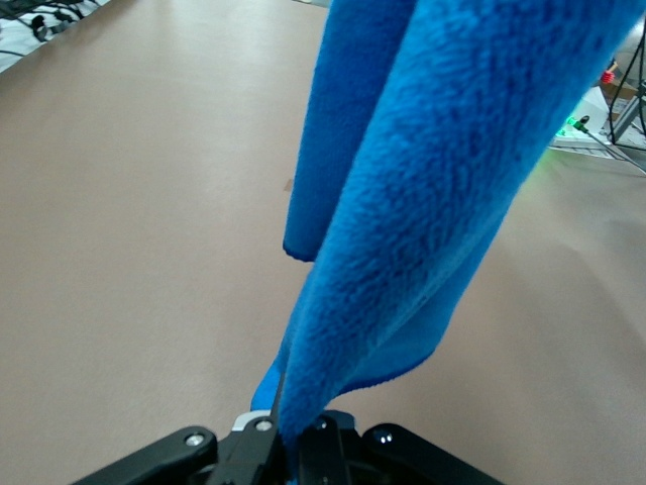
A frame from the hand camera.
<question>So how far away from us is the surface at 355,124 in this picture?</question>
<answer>about 12.8 centimetres</answer>
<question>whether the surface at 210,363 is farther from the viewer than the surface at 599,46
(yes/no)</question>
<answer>yes</answer>
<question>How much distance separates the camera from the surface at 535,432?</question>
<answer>about 33.9 centimetres</answer>
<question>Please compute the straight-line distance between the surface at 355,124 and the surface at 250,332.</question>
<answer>about 27.1 centimetres</answer>
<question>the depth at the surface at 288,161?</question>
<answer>about 57.7 centimetres</answer>
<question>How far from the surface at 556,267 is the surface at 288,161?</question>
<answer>about 40.1 centimetres</answer>
